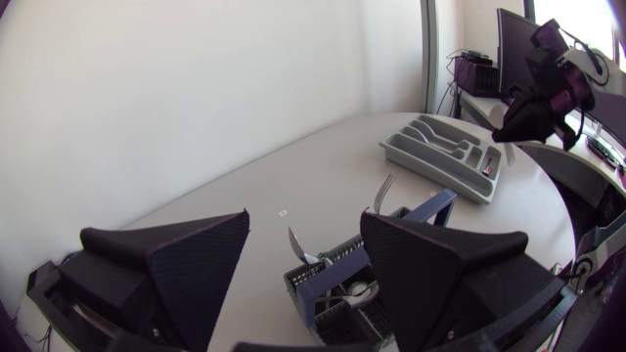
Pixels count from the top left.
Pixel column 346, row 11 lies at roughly 70.6 cm from the camera.
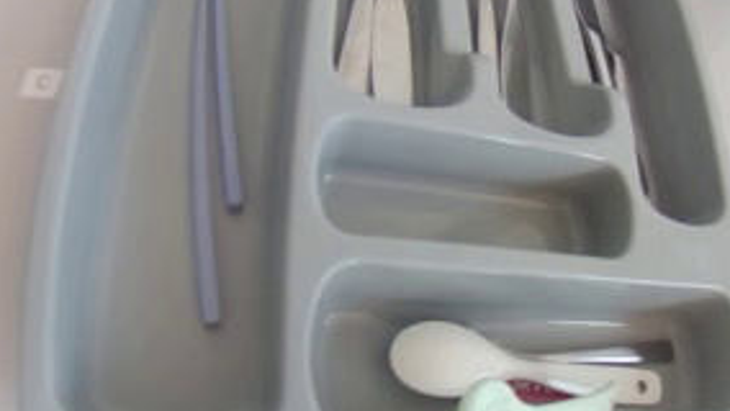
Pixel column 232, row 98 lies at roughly 24.4 cm from the camera.
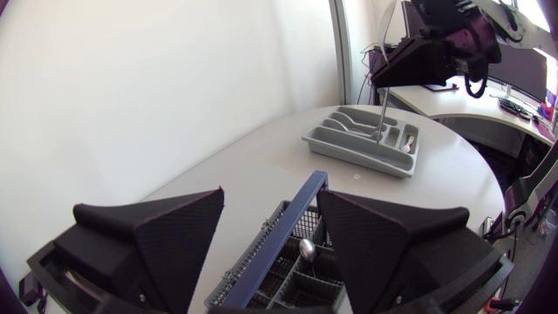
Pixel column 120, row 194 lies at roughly 51.5 cm from the camera.
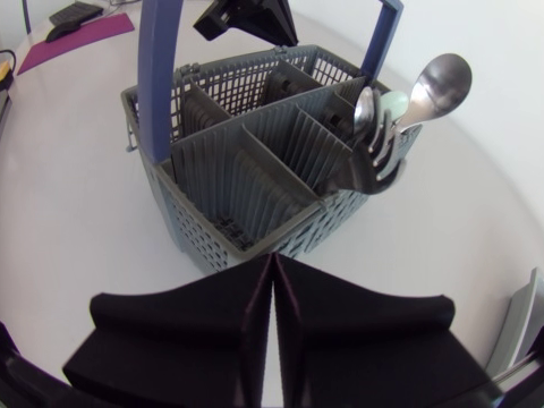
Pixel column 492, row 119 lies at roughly 40.7 cm from the camera.
